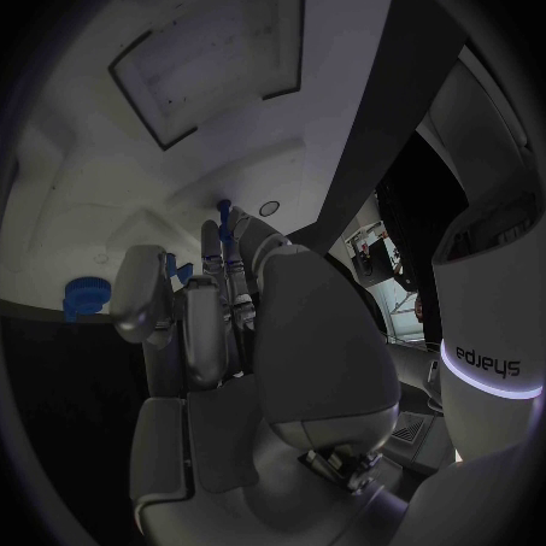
| front-most of the spot at (183,223), the spot at (376,171) | spot at (183,223) |
| front-most of the spot at (339,162), the spot at (288,156) | spot at (288,156) |
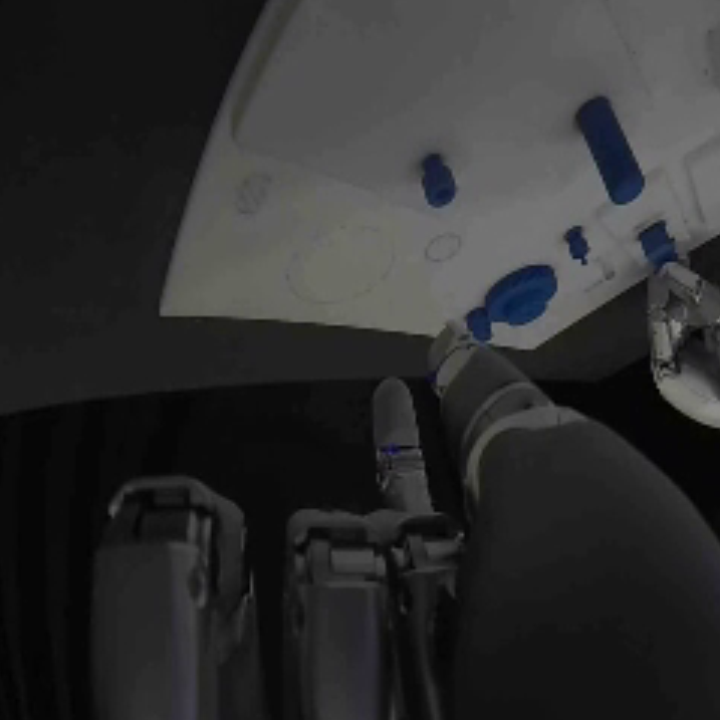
| front-most of the spot at (372,320), the spot at (619,293) | spot at (372,320) |
| front-most of the spot at (682,191), the spot at (254,209) | spot at (254,209) |
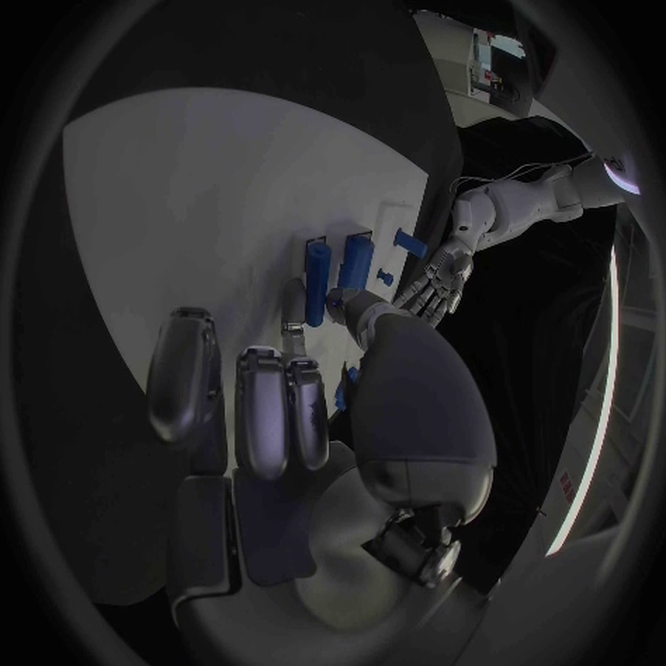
| front-most of the spot at (193,270), the spot at (326,364) | spot at (193,270) |
| front-most of the spot at (340,177), the spot at (430,236) | spot at (340,177) |
